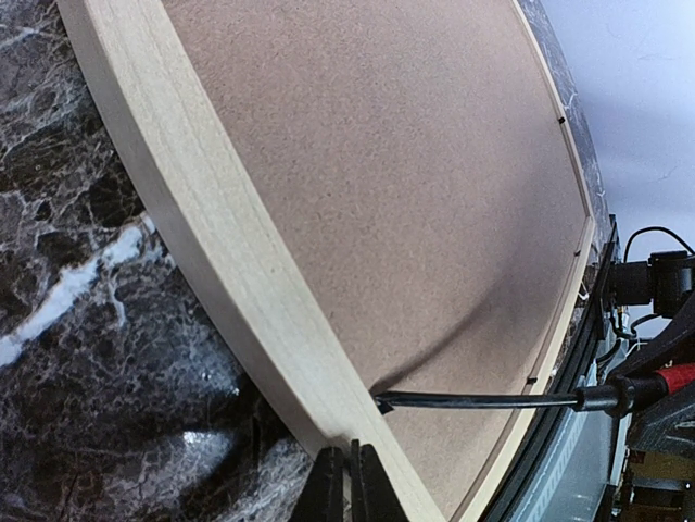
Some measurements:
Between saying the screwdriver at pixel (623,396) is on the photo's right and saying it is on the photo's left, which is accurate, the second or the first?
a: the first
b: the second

a

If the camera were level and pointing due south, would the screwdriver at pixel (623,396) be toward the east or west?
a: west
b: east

a

